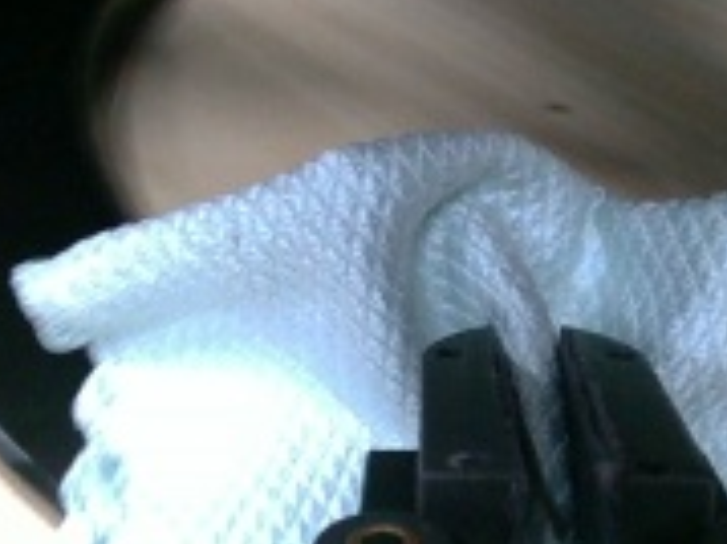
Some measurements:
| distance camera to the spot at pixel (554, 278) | 9 centimeters |
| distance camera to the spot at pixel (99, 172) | 17 centimeters |
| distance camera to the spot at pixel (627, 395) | 8 centimeters |
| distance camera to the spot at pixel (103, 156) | 18 centimeters |
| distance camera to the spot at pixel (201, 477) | 10 centimeters |
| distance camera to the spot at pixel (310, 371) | 9 centimeters |
